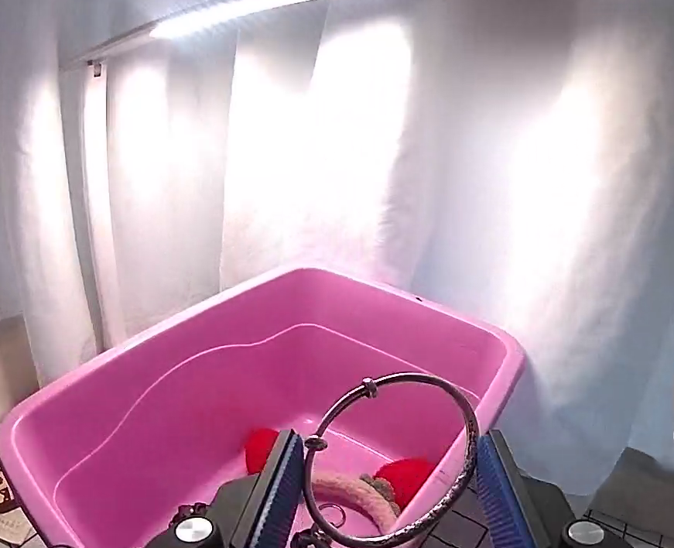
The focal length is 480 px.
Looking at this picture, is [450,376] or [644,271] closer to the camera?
[644,271]

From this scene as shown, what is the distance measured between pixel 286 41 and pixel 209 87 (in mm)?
138

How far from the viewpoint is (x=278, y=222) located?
541mm

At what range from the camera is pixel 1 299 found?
17.88 inches

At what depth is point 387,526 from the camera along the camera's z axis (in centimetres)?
37.5

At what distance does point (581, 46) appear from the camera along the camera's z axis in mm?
287

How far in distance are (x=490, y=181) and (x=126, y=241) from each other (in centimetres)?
40.4

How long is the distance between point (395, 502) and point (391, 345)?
0.15m

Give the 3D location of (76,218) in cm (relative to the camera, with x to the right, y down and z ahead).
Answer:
(-29.9, -6.9, 48.4)

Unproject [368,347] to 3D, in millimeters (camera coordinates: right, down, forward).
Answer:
(31, 74, 470)

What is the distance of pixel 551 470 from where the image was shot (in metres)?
0.37

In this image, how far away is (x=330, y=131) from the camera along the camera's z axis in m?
0.43

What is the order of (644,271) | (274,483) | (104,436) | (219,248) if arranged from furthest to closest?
(219,248) > (104,436) > (644,271) > (274,483)

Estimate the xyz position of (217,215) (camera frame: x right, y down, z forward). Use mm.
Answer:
(-158, -79, 613)

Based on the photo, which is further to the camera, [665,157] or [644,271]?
[644,271]

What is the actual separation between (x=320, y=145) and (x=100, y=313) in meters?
0.34

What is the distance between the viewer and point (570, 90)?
305mm

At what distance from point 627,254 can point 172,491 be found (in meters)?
0.43

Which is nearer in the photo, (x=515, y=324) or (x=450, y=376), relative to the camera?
(x=515, y=324)

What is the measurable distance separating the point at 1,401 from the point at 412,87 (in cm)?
58.0

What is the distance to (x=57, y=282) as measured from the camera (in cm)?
44.7

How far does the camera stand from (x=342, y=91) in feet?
1.33

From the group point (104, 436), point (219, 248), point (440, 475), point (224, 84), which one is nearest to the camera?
point (440, 475)
